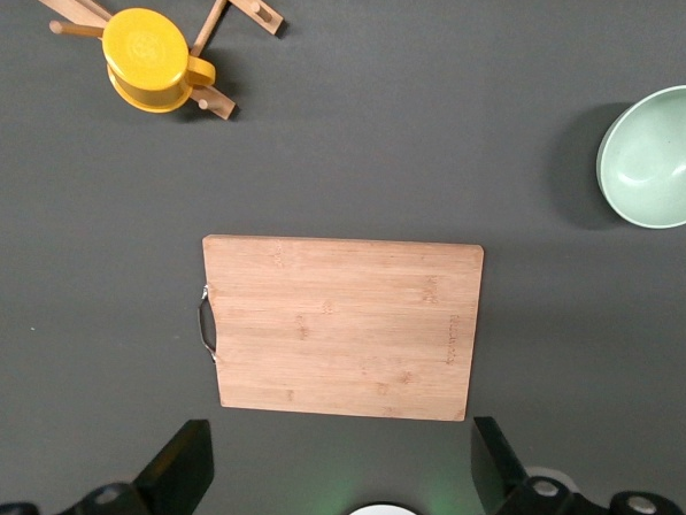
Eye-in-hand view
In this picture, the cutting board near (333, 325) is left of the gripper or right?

left

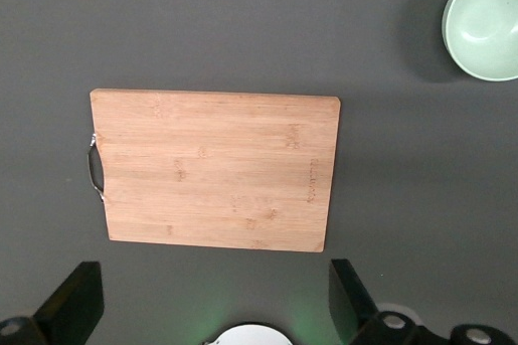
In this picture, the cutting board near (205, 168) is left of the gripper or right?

left

